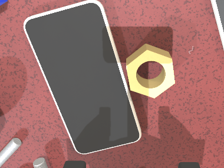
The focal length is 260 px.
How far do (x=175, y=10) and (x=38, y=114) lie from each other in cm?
16.2

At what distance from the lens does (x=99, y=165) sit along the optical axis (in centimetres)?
28.5

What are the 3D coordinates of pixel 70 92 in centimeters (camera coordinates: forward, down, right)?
(24.3, 0.7, -3.7)

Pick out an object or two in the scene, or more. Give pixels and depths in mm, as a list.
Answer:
- nut [155,82]: 231 mm
- phone [84,75]: 236 mm

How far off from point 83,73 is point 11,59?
6.5cm

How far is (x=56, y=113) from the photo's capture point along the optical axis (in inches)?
10.33

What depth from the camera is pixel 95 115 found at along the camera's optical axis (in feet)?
0.825

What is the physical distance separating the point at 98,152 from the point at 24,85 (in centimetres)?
10.0

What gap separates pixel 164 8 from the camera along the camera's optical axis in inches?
8.50

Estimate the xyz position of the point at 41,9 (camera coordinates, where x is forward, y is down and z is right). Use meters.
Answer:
(0.223, -0.062, -0.058)

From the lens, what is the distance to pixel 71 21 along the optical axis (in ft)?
0.713

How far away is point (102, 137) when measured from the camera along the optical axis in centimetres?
26.1

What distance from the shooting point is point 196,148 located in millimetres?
271

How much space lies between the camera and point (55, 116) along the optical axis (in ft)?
0.865
